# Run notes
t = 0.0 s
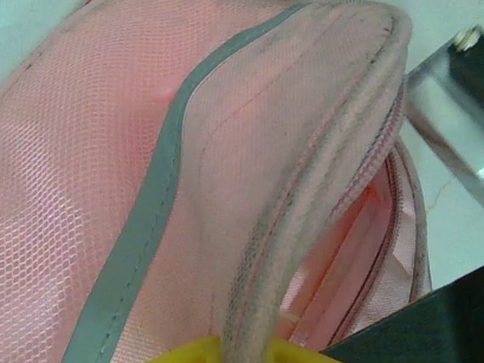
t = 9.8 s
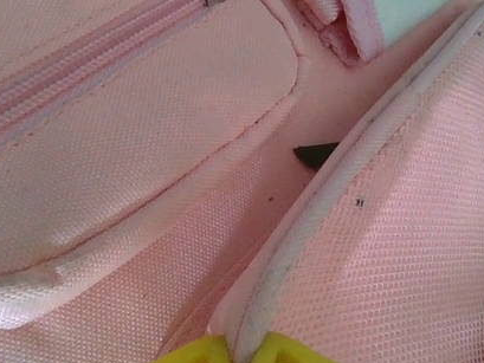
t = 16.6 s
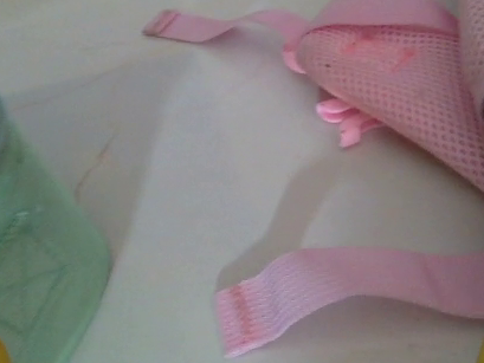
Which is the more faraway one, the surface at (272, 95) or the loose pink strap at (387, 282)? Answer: I think the surface at (272, 95).
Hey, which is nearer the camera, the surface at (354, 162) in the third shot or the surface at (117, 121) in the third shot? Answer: That would be the surface at (354, 162) in the third shot.
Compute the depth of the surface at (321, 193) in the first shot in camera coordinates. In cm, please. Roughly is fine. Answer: Around 8 cm.
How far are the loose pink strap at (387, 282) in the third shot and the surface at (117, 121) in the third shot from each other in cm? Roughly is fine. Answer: The distance is about 17 cm.
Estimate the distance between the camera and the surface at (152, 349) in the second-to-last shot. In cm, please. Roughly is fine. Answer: About 11 cm from the camera.
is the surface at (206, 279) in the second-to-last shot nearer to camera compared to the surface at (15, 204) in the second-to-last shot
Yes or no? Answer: No
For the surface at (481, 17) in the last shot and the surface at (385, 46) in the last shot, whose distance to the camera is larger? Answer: The surface at (385, 46) in the last shot lies farther out.
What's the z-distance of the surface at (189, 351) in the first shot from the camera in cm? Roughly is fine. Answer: The camera is 8 cm from the surface at (189, 351) in the first shot.
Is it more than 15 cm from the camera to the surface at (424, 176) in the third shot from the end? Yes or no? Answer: Yes
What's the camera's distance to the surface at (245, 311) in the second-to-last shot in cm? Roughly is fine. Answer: The camera is 9 cm from the surface at (245, 311) in the second-to-last shot.
